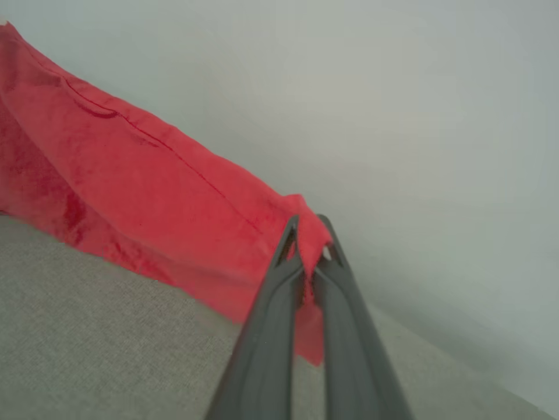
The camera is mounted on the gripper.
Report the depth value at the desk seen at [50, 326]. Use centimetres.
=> 21.5
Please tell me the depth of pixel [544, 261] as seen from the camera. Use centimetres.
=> 29.8
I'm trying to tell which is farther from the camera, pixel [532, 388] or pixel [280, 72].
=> pixel [532, 388]
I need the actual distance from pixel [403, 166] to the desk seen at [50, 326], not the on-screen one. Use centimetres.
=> 35.9
